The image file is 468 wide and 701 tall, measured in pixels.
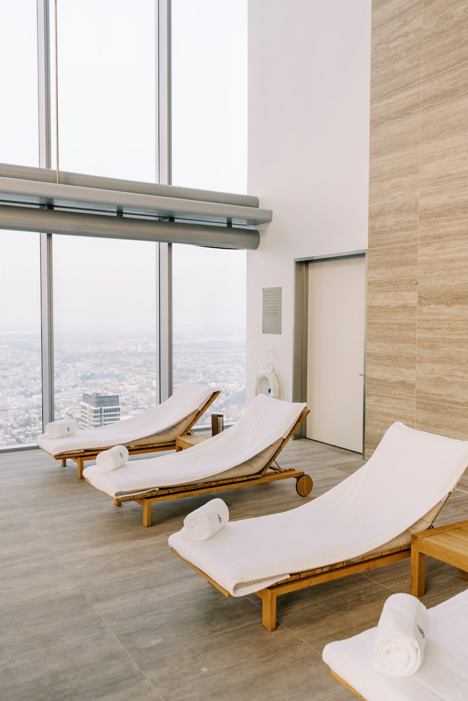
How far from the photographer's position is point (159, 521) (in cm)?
418

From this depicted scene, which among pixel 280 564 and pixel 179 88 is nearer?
pixel 280 564

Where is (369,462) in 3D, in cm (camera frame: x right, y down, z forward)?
(88, 73, 374)

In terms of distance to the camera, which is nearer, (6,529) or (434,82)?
(6,529)

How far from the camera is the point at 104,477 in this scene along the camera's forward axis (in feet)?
13.6

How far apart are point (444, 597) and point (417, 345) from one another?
108 inches

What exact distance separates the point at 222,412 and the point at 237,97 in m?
4.38

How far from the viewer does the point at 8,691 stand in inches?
88.5

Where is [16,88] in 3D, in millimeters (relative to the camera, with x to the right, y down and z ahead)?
(-2461, -2969, 6481)

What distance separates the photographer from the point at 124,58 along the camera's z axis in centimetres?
726

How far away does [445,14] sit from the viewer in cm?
493

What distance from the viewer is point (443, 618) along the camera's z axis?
2.17m

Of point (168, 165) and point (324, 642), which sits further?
point (168, 165)

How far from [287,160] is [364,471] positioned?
4.60 m

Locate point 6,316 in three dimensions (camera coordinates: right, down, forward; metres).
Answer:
(-2.53, -0.38, 6.40)

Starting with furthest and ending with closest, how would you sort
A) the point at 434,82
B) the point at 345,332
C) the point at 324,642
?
the point at 345,332, the point at 434,82, the point at 324,642

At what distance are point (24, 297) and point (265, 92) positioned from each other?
4.03 meters

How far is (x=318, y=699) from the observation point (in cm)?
221

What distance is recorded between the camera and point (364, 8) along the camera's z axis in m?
5.80

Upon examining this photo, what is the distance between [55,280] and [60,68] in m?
2.55

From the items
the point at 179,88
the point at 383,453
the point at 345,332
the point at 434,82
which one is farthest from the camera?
the point at 179,88

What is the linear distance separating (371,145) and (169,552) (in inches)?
171

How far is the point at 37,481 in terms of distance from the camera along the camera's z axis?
5.18m
